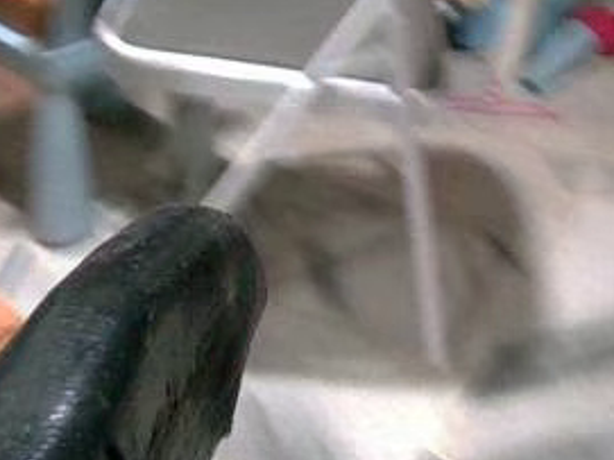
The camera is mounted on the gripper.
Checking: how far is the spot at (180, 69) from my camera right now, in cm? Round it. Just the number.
92
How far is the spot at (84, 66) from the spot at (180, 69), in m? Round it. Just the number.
0.30
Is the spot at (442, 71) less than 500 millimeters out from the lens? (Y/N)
N
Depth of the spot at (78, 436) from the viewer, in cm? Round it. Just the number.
6
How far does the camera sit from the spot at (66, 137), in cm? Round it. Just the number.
122
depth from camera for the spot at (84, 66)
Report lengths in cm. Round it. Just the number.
118
